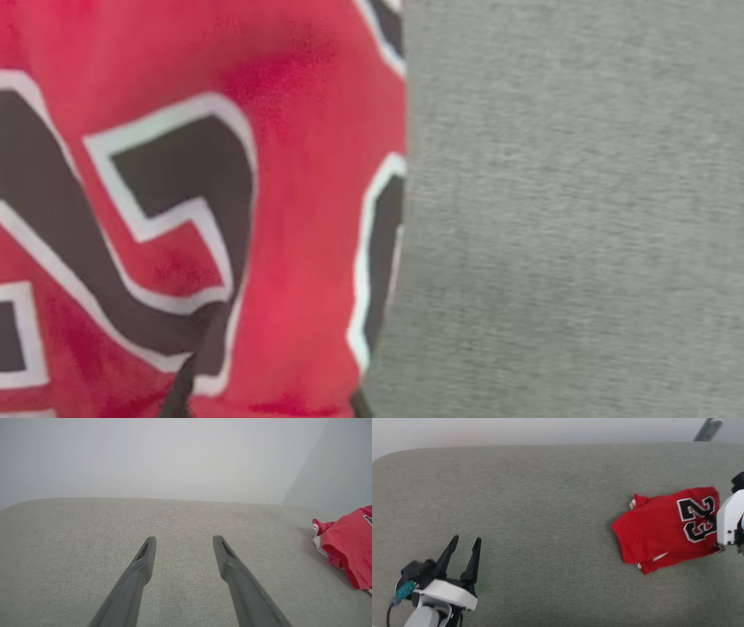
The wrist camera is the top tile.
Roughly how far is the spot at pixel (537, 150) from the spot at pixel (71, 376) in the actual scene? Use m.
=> 0.145
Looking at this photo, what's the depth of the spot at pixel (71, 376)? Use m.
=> 0.094
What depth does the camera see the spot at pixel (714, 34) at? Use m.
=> 0.227
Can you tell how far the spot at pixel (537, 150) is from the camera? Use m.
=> 0.202
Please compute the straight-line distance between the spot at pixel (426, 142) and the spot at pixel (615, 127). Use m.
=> 0.056
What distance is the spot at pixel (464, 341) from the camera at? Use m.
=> 0.184
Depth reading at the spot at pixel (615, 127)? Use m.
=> 0.210
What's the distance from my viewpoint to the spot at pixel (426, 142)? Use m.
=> 0.194
